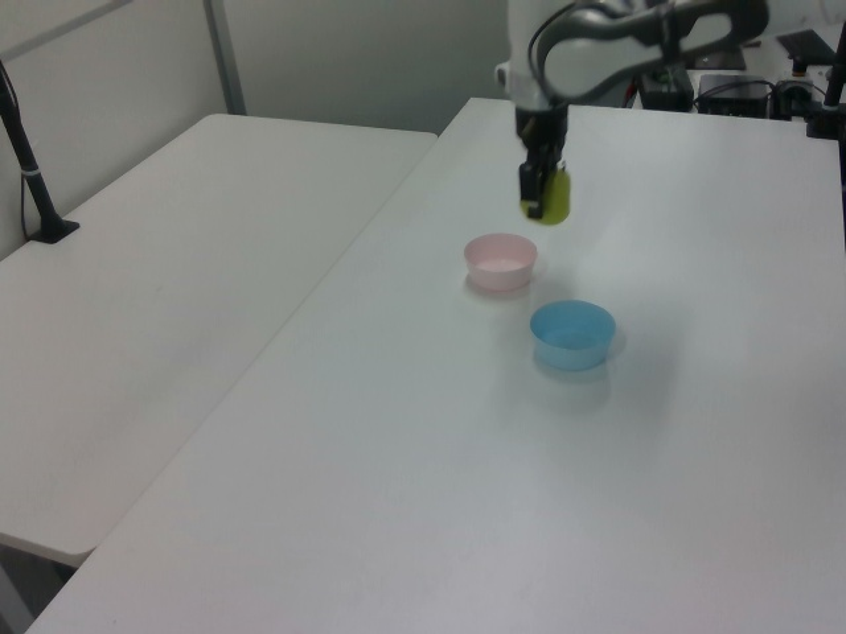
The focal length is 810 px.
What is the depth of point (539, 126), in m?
1.112
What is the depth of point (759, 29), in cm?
85.1
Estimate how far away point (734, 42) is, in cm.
86.3
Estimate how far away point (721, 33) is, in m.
0.860
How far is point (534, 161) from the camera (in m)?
1.134
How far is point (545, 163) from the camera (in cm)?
116.1
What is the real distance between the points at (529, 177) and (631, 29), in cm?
28.3
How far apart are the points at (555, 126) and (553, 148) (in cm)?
6.4
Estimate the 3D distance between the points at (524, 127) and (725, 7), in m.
0.337
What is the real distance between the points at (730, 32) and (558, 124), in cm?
29.6
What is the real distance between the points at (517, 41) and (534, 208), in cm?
24.8
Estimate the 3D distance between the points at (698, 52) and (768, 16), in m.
0.075
